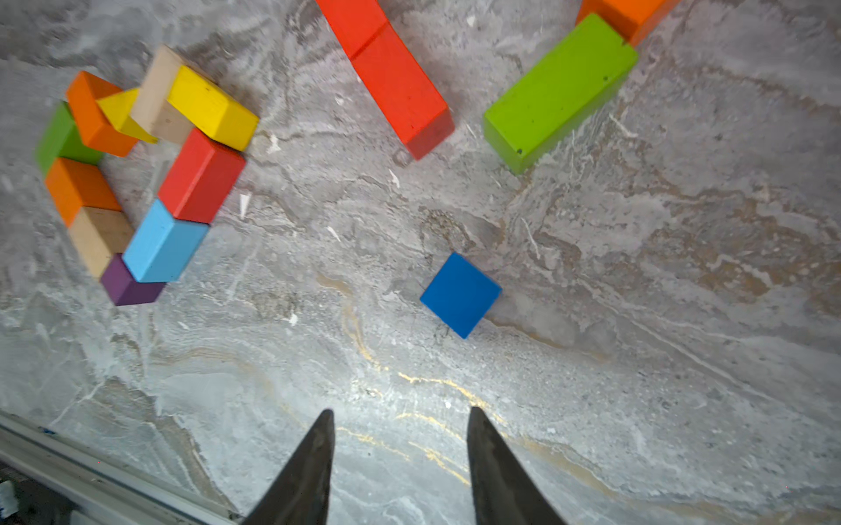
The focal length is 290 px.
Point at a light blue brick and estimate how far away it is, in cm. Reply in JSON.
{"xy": [164, 243], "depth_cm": 21.9}
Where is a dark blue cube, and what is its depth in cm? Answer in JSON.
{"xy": [461, 294], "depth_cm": 14.6}
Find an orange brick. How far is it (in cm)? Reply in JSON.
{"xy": [79, 189], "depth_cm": 25.7}
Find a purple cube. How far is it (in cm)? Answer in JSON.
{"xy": [129, 284], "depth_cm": 22.8}
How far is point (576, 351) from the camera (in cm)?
15.6
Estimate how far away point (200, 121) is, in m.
0.21
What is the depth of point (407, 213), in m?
0.19
